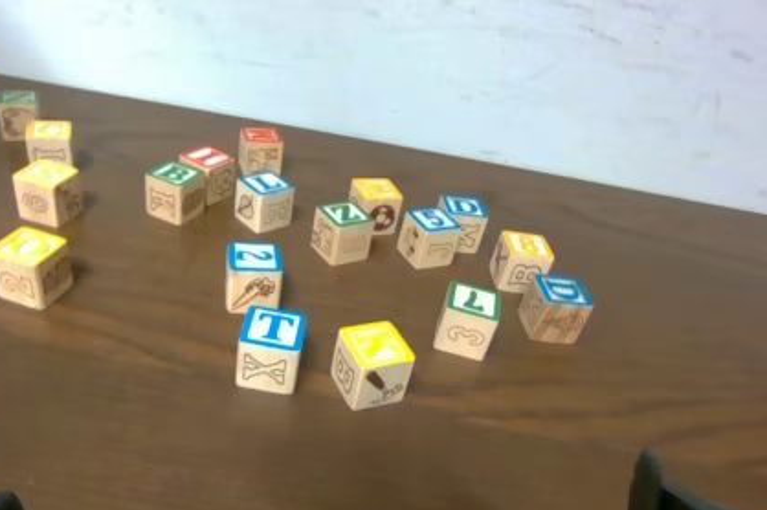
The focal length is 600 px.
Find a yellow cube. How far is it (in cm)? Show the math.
Pixel: (371, 356)
Endpoints: (366, 323), (379, 405)
Apparent span = √((379 - 366)² + (405 - 323)²) = 83 px
Physical span ≈ 4.1 cm
Distance from the camera = focal length · physical span / apparent span = 600 · 4.1 / 83 = 29.6 cm
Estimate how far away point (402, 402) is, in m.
0.305
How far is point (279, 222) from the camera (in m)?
0.418
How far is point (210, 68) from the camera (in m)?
0.552
